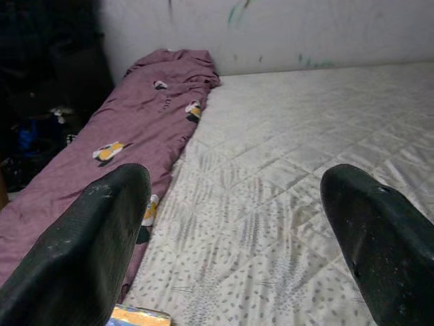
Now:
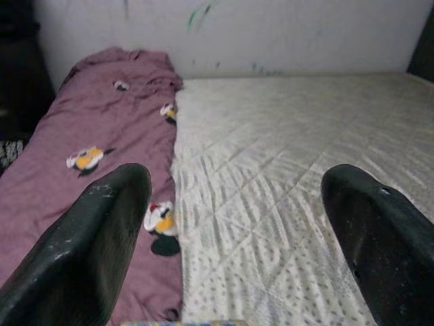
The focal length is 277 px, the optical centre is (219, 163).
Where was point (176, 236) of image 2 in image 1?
[149, 226]
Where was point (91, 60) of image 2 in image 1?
[141, 62]
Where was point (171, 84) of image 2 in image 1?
[206, 81]
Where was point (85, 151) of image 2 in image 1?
[109, 145]
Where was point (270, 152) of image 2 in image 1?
[277, 152]
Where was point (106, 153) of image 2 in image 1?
[124, 147]
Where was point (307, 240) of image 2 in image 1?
[271, 249]
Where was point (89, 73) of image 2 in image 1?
[137, 74]
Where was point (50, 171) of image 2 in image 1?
[80, 161]
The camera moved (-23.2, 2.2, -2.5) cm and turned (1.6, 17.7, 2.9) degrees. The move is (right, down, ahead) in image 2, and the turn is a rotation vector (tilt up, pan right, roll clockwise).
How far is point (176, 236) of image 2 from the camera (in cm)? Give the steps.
Same point in image 1: (149, 226)
Lens distortion: small
Corrected for the turn = (149, 226) rotated by (-1.6, -17.7, -2.9) degrees = (50, 250)
Disparity in x = 50 - 176 = -126 px
Pixels from centre = 50 - 219 = -169 px
Depth = (focal length * move right - pixels from centre * move ahead) / disparity = (277 * (-23.2) - (-169) * (-2.5)) / (-126) = (-6426.4 - 422.5) / (-126) = -6848.9 / (-126) = 54.4 cm
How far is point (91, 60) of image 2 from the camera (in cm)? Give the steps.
Same point in image 1: (141, 62)
Lens distortion: small
Corrected for the turn = (141, 62) rotated by (-1.6, -17.7, -2.9) degrees = (32, 63)
Disparity in x = 32 - 91 = -59 px
Pixels from centre = 32 - 219 = -187 px
Depth = (focal length * move right - pixels from centre * move ahead) / disparity = (277 * (-23.2) - (-187) * (-2.5)) / (-59) = (-6426.4 - 467.5) / (-59) = -6893.9 / (-59) = 116.8 cm
